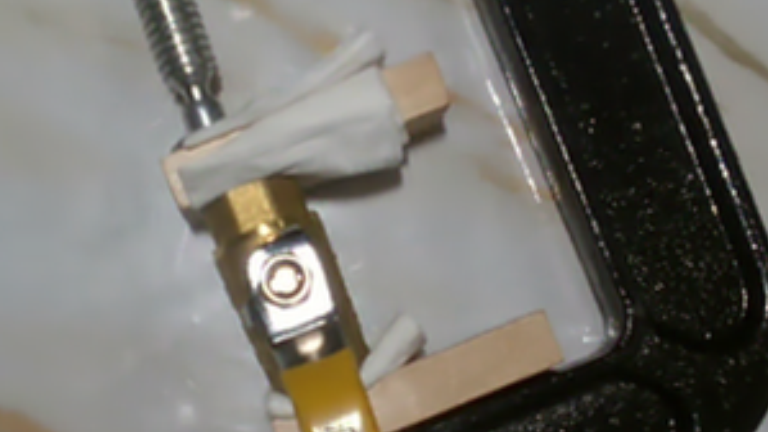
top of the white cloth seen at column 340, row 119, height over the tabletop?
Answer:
3.3cm
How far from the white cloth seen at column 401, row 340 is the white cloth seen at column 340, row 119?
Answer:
5.7cm
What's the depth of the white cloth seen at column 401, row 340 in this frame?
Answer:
29.1cm
